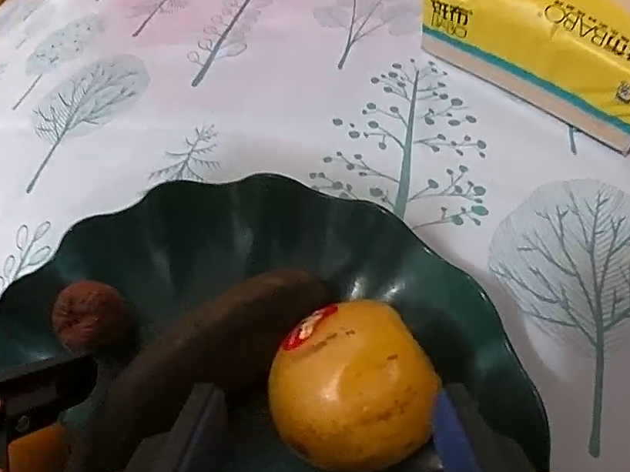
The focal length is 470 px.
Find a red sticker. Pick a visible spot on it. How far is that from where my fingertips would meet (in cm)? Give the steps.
Where the fingertips would meet: at (332, 400), depth ≈ 12.9 cm
Red sticker: at (309, 328), depth ≈ 13.3 cm
Ahead = object depth - fingertip depth = 13.3 - 12.9 = 0.4 cm
Right of the fingertips ≈ -0.7 cm
Down from the fingertips ≈ -2.0 cm
Straight-line distance = √(ahead² + right² + down²) = √(0.4² + (-0.7)² + (-2.0)²) = 2.2 cm
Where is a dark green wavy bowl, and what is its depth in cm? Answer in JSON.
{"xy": [203, 235], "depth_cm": 19.0}
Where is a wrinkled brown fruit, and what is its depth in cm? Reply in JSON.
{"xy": [90, 317], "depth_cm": 16.5}
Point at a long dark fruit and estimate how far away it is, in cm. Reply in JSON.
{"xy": [219, 350], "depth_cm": 14.6}
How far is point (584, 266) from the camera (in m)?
0.181
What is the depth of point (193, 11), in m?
0.316
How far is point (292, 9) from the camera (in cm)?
29.6
